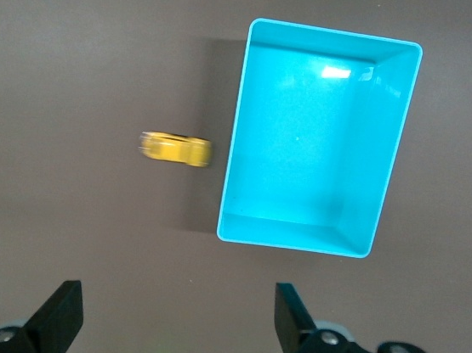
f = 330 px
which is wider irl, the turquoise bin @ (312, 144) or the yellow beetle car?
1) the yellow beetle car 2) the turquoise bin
2) the turquoise bin
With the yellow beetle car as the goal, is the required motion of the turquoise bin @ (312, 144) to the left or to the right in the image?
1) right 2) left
2) left
